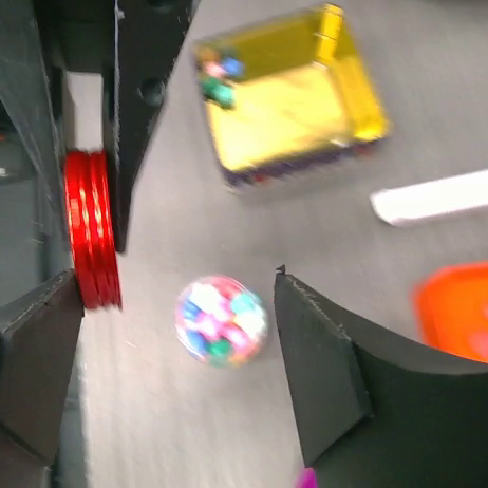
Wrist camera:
The physical width of the gold tin near (292, 97) comes out to 7.0 inches.
The Euclidean distance from the gold tin near (292, 97) to the jar near (221, 319) measures 11.2 inches.
Ranking the lid near (91, 235) and the gold tin near (292, 97) by depth, the farther comes out as the gold tin.
